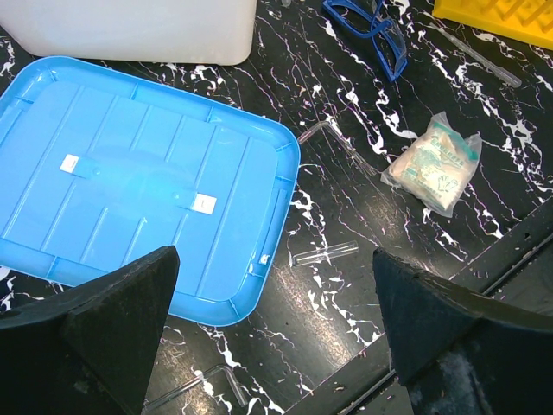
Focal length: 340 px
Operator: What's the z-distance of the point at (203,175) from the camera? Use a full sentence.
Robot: From the look of it, the point at (203,175) is 0.38 m from the camera.
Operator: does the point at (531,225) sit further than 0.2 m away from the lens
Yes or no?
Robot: yes
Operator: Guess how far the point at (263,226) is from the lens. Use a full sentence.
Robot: The point at (263,226) lies at roughly 0.38 m from the camera.
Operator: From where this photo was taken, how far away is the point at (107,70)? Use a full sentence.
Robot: The scene depth at the point at (107,70) is 0.39 m.
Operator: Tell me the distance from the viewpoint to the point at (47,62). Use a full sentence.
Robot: The distance from the camera to the point at (47,62) is 0.39 m.
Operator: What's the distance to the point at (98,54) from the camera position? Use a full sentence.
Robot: Relative to the camera, the point at (98,54) sits at a depth of 0.40 m.
